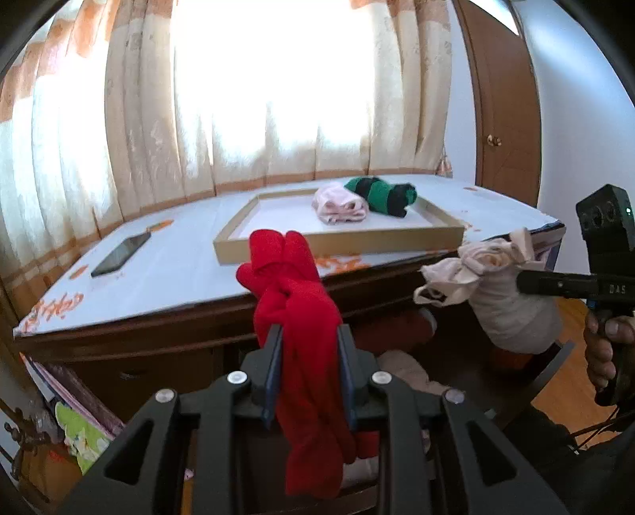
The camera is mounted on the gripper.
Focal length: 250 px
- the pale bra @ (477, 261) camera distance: 5.4 in
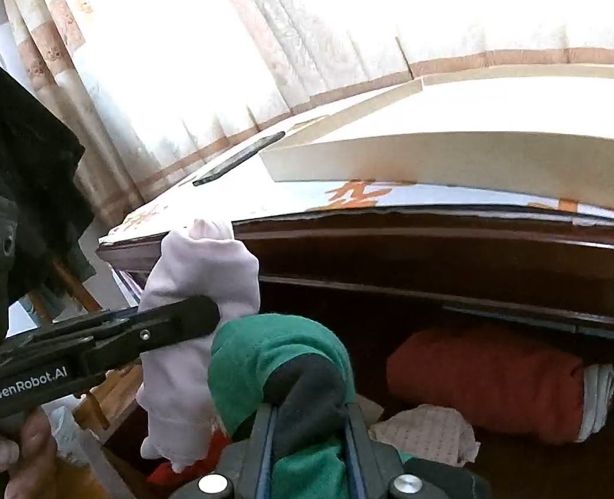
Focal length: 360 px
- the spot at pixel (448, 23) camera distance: 20.9 in
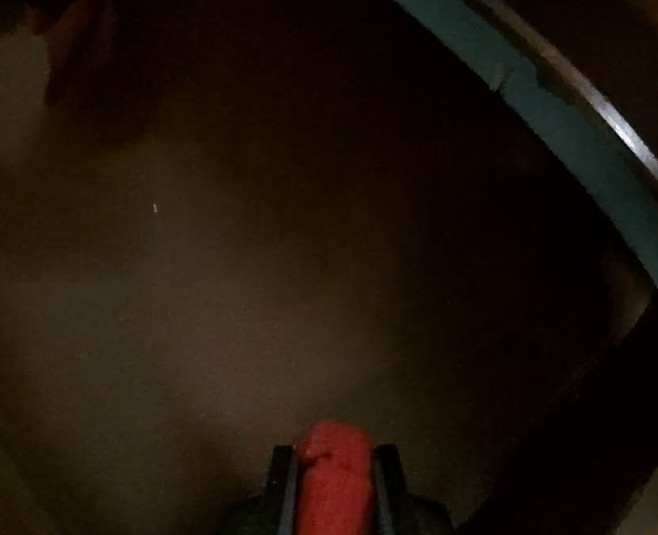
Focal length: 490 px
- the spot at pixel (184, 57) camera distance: 9.8 in
